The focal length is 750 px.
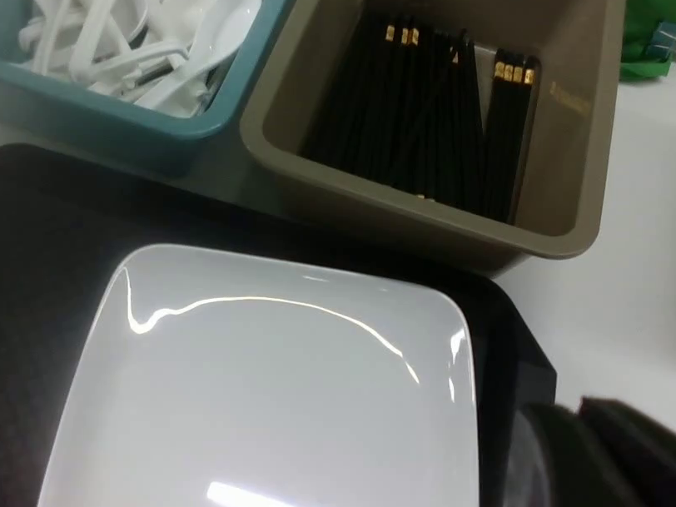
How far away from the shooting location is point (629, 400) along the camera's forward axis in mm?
511

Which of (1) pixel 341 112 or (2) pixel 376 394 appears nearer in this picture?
(2) pixel 376 394

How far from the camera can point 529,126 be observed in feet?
2.040

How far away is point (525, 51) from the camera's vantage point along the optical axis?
0.669 m

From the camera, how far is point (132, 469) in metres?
0.423

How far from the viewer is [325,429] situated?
1.495 ft

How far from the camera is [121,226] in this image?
1.687 feet

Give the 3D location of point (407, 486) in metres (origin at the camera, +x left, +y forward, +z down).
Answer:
(-0.041, 0.444, 0.137)

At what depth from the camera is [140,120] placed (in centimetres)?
45.7

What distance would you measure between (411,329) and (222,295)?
12.5 centimetres

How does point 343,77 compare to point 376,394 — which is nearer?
point 376,394

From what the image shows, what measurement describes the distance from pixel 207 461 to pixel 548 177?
30.5 centimetres

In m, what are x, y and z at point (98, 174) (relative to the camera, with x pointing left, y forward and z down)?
(0.169, 0.526, -0.056)

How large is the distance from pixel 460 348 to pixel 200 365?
16.6 centimetres

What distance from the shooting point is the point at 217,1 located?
575mm

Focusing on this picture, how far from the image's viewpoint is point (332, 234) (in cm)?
53.1

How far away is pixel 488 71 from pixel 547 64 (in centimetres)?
4.9

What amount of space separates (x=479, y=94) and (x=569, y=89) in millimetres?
85

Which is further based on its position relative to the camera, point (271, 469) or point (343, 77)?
point (343, 77)

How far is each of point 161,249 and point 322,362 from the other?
12.7cm

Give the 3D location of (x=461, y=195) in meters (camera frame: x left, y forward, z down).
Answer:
(-0.092, 0.567, -0.043)
